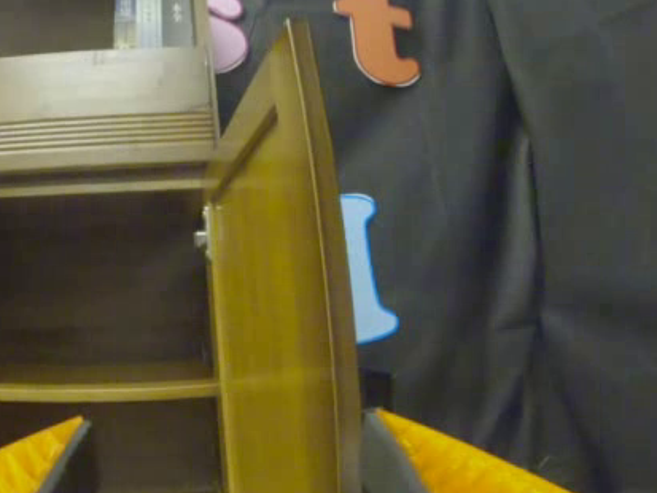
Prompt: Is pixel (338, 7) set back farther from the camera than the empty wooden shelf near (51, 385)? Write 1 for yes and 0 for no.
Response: 1

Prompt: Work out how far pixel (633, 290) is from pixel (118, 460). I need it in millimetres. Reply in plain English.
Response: The distance of pixel (633, 290) from pixel (118, 460) is about 947 millimetres.

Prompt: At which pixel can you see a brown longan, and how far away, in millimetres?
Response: I don't see a brown longan.

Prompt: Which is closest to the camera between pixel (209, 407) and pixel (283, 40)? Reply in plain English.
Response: When pixel (209, 407) and pixel (283, 40) are compared by distance to the camera, the closer is pixel (283, 40).

